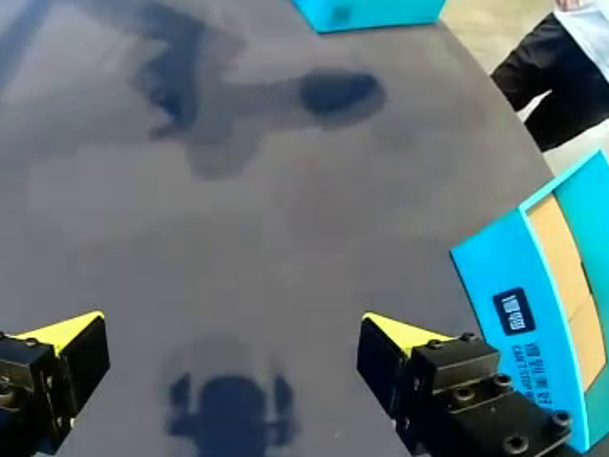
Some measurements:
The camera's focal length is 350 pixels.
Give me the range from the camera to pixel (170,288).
Maybe 0.36 metres.
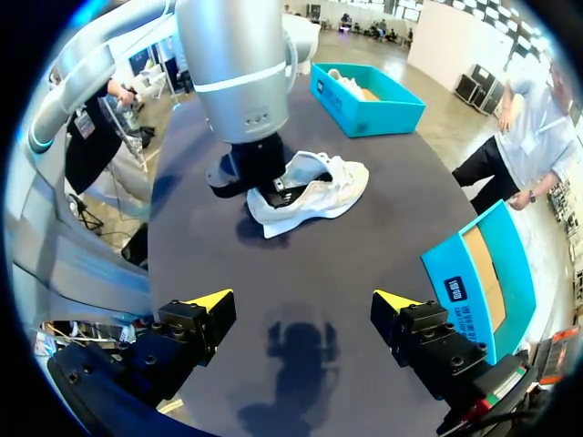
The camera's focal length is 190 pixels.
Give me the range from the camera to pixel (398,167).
Maybe 0.51 metres.
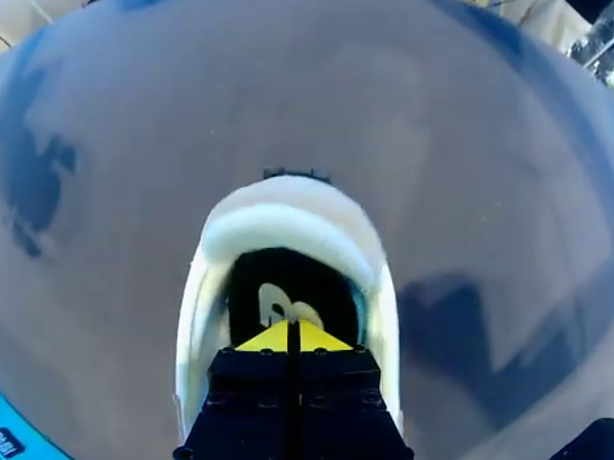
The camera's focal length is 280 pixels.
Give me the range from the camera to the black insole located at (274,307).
Maybe 0.11 metres.
